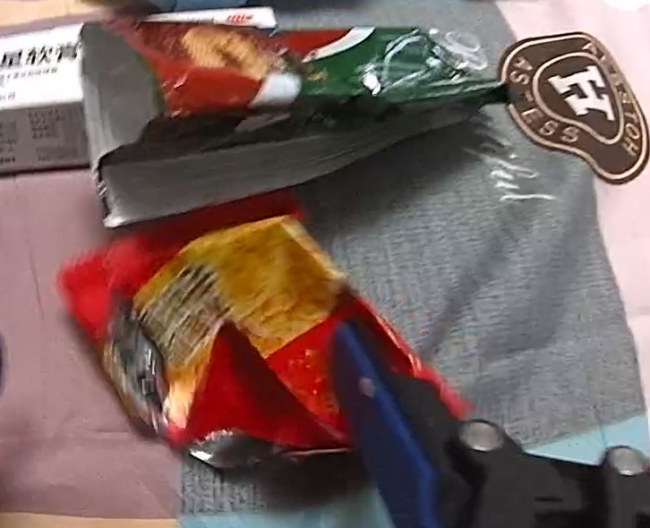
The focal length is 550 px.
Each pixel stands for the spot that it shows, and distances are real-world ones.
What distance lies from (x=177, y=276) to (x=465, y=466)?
8.1 centimetres

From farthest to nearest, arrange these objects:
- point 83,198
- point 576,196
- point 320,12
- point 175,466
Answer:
point 320,12 > point 576,196 > point 83,198 > point 175,466

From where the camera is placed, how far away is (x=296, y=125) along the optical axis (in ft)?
0.473

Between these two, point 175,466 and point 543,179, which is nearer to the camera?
point 175,466

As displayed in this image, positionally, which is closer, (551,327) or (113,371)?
(113,371)

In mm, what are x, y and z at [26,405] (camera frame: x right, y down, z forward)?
(-77, 41, 130)

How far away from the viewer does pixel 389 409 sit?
9.2 cm

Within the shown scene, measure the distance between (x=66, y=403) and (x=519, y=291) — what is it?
0.136m

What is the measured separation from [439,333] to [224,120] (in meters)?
0.085

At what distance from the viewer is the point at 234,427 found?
0.123 m

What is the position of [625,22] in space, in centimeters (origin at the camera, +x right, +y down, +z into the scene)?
(17.2, -11.6, 24.6)

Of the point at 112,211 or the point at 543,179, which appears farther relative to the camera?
the point at 543,179

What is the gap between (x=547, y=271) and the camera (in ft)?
0.560

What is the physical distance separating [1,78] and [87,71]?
0.049 metres

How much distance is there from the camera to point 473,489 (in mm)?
77

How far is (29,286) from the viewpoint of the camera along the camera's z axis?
14.4 cm

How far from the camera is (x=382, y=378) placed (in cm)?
9.8

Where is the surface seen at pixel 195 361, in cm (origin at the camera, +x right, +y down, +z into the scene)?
(-2.9, 2.3, 12.6)

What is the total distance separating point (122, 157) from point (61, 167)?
0.048 m

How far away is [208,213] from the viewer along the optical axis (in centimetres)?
14.6

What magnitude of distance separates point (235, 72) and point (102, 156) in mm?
40

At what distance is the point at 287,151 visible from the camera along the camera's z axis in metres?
0.157

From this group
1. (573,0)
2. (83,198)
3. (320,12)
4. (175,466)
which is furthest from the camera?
(573,0)
